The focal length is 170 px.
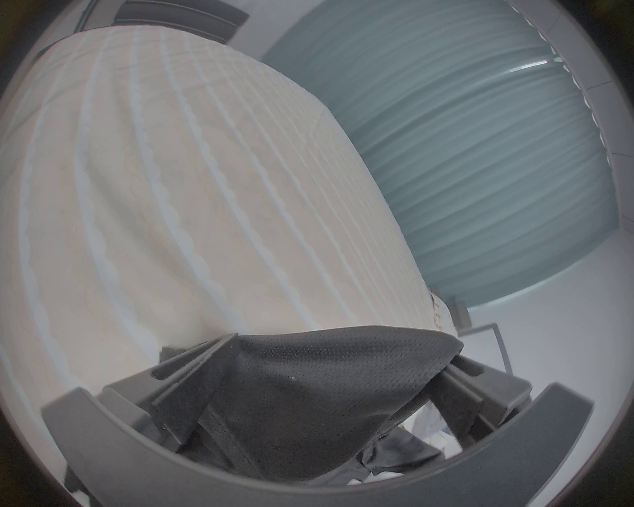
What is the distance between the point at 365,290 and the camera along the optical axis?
35.5 cm

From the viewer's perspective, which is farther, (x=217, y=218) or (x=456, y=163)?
(x=456, y=163)

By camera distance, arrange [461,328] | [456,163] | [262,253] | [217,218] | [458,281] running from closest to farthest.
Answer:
[217,218] → [262,253] → [456,163] → [461,328] → [458,281]

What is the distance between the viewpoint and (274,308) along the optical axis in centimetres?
18.1

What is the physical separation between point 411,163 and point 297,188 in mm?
1231

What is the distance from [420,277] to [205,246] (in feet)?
3.884

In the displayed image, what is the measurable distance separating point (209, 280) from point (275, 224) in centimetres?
11.7

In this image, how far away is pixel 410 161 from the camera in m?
1.096

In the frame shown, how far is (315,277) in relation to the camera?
0.252 metres

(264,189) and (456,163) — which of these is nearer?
(264,189)

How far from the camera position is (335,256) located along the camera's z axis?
0.316 m

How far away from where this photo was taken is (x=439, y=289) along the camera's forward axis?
1385 mm

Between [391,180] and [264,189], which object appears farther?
[391,180]

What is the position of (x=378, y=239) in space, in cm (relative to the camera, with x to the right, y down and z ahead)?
(21.3, -4.6, 56.2)

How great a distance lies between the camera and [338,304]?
0.885 feet

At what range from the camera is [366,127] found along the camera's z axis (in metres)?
1.138

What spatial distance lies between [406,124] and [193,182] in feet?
4.791

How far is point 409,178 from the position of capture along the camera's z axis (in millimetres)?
1147

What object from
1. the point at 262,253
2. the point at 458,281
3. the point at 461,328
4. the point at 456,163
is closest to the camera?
the point at 262,253

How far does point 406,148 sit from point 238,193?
1.369 meters

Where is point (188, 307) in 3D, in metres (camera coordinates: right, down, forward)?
(-0.105, 0.045, 0.118)

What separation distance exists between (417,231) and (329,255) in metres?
1.264

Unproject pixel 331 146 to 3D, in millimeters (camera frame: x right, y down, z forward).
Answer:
(61, -410, 594)
